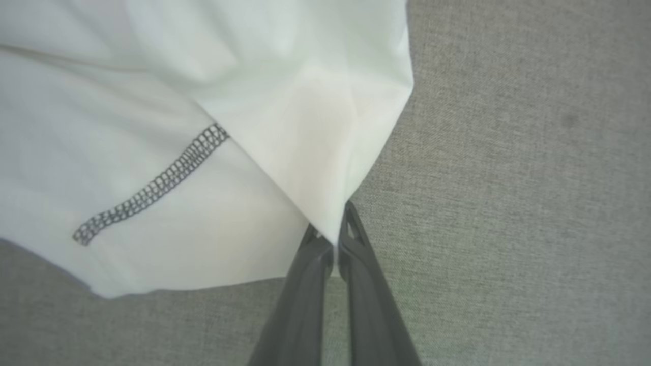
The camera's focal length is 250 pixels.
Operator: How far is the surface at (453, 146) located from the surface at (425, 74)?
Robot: Roughly 1.3 inches in a straight line.
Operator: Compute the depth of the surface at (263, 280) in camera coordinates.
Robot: Approximately 4.2 inches.
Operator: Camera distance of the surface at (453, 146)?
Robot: The camera is 4.3 inches from the surface at (453, 146).
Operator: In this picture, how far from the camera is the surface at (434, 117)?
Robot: It's roughly 4.3 inches from the lens.
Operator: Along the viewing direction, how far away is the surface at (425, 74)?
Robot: I'd say 4.3 inches.
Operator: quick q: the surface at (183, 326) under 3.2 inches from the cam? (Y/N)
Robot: N
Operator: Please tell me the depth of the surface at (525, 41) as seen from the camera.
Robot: Approximately 4.5 inches.
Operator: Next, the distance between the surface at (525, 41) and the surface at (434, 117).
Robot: Somewhere around 2.4 inches.
